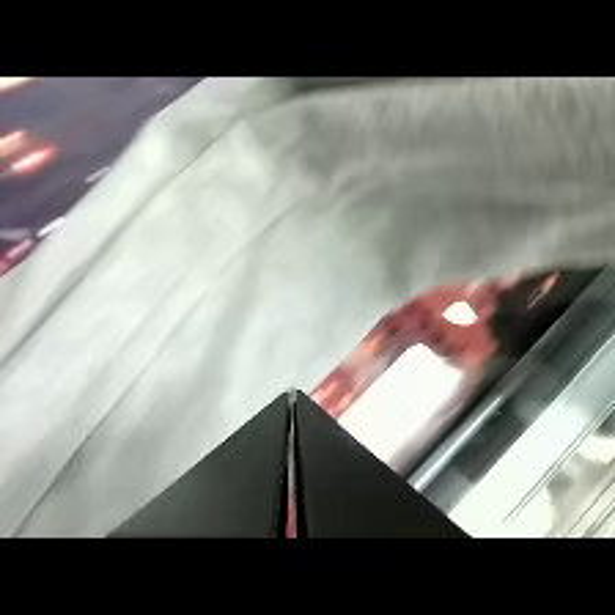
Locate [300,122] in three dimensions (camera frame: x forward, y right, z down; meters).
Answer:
(0.263, 0.006, -0.078)

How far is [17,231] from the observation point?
0.230 meters

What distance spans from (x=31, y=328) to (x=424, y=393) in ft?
0.615

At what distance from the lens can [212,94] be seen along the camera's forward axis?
0.804ft

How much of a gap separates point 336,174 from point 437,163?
0.172 ft

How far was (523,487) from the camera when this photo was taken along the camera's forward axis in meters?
0.375

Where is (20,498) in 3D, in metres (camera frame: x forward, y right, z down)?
(0.258, -0.104, 0.070)

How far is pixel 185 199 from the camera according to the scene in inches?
9.91

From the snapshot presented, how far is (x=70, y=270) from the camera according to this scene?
24.1 centimetres

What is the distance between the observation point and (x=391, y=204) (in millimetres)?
292

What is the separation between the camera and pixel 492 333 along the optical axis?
1.114ft

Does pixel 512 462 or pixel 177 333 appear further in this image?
pixel 512 462

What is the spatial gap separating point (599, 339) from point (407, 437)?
13.2 cm

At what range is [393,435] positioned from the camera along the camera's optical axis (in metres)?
0.329

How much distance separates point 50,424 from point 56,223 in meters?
0.078

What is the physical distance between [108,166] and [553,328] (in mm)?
248

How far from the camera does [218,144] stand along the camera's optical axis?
0.251 m

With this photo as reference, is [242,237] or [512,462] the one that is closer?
[242,237]

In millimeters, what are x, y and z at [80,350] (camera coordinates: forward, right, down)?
(251, -78, 12)

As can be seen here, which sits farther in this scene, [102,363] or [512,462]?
[512,462]

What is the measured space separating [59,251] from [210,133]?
0.071 meters
